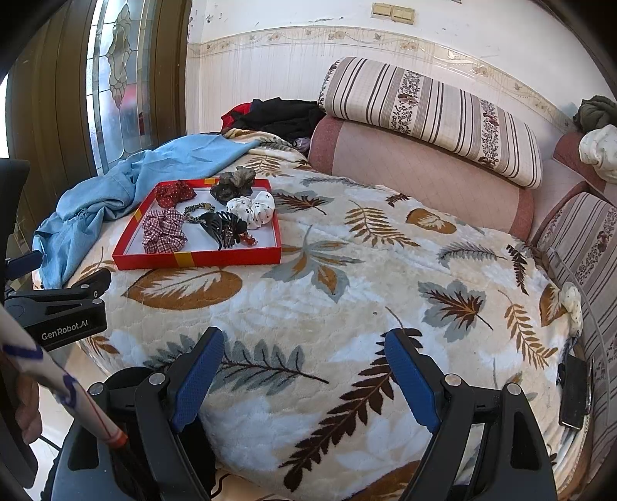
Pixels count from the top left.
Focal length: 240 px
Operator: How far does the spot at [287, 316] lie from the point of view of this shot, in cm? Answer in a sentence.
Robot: The distance between the lens and the spot at [287, 316] is 27.6 centimeters.
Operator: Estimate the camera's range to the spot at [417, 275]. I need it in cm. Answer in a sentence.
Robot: From the viewpoint of this photo, the spot at [417, 275] is 36.5 centimeters away.
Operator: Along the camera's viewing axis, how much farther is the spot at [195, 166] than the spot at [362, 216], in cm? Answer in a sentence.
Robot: The front-to-back separation from the spot at [362, 216] back to the spot at [195, 166] is 10.8 centimeters.
